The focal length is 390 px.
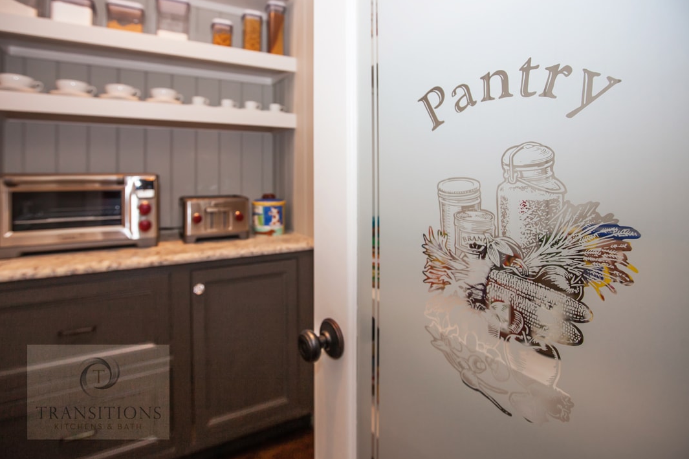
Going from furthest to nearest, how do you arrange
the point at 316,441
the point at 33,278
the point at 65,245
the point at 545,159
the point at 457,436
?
the point at 65,245
the point at 33,278
the point at 316,441
the point at 457,436
the point at 545,159

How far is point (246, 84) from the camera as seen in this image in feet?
7.35

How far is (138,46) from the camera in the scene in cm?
166

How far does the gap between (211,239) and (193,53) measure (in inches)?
34.0

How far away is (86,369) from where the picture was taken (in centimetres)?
139

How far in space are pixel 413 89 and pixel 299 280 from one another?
1.40m

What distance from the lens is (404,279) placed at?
1.86 feet

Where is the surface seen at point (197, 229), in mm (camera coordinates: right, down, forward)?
(-676, 1, 1776)

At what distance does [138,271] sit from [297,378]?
87 centimetres

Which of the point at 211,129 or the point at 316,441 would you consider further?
the point at 211,129

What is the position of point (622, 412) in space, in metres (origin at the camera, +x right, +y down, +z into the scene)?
(0.24, 0.16, 0.33)

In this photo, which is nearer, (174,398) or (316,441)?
(316,441)

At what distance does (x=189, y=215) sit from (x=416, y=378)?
148 cm

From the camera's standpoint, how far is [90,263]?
1391 millimetres

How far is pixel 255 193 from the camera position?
91.5 inches

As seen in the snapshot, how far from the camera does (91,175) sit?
1.55m

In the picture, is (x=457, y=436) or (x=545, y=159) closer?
(x=545, y=159)

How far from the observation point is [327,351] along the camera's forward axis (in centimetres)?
70

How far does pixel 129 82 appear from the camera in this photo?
1.93 meters

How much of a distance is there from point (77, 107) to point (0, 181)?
0.40m

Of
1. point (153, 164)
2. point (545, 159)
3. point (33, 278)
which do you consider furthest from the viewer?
point (153, 164)

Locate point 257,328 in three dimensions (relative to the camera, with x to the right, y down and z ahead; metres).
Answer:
(-0.39, 0.44, 1.73)

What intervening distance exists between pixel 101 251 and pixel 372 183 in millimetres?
1447
